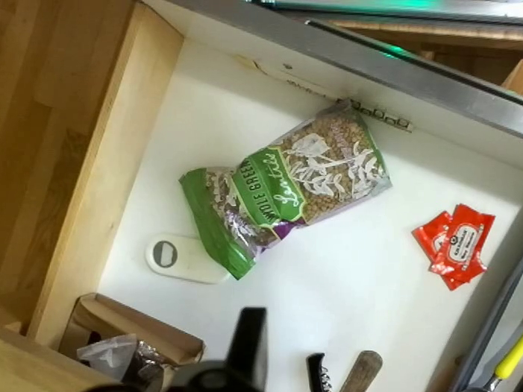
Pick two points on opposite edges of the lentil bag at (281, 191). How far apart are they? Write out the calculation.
True span ≈ 20.7 cm
Opposite edges: (199, 232), (374, 145)
Apparent span = √((374 − 199)² + (232 − 145)²) = 195 px
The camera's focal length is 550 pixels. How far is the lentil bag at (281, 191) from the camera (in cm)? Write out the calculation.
Depth = focal length × true span / apparent span = 550 × 20.7 / 195 = 58.4 cm
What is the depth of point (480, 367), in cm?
58.0
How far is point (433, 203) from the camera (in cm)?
58.4
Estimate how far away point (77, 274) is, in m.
0.598
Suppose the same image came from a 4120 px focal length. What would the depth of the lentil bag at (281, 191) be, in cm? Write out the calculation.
Depth = focal length × true span / apparent span = 4120 × 20.7 / 195 = 437.4 cm
